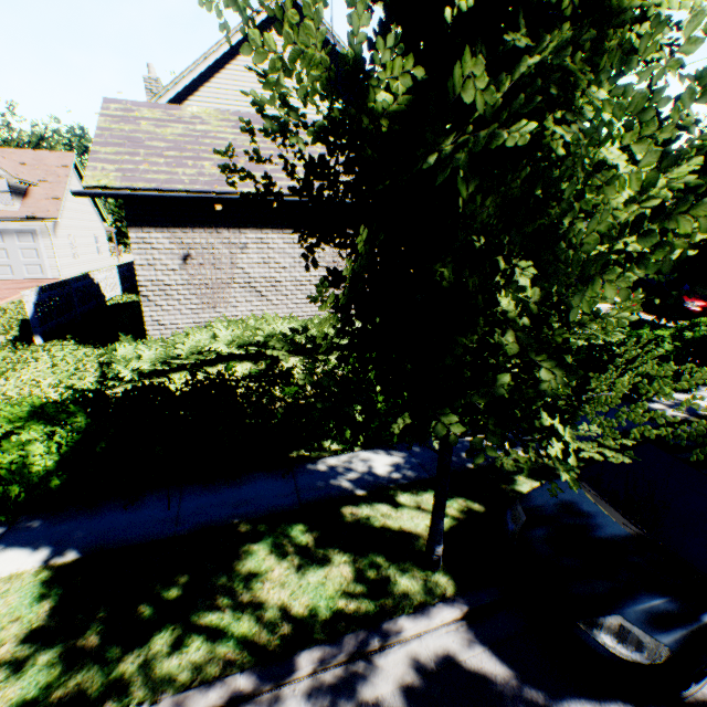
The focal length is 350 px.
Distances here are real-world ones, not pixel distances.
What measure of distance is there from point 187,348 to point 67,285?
652 centimetres

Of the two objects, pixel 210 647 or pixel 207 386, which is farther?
pixel 207 386

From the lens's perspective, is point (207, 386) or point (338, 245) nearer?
point (338, 245)

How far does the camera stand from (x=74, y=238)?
23906 millimetres

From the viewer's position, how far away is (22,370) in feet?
27.1

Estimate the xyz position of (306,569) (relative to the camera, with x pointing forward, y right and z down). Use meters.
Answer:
(4.38, -0.58, 2.68)

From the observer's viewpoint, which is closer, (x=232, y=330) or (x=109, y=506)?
(x=109, y=506)

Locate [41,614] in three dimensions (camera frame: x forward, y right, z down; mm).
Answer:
(3840, -3390, 2838)

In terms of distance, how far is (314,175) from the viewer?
2.48 m

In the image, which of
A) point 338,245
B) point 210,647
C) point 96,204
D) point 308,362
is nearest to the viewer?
point 308,362

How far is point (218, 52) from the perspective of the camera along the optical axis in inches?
503

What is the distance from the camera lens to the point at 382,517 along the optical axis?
520 cm

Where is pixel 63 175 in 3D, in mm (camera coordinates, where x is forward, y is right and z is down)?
(22797, -18701, -11505)

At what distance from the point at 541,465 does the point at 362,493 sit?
10.9ft

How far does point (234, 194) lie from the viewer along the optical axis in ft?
26.2

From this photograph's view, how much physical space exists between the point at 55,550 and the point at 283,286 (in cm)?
657

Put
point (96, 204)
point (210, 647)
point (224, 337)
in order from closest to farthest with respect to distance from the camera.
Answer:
point (210, 647), point (224, 337), point (96, 204)

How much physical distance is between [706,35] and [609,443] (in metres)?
2.96

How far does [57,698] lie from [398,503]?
4130 mm

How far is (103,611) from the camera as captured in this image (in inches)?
153

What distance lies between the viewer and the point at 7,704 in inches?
122

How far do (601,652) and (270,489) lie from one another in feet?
14.6

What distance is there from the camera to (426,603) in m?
3.98
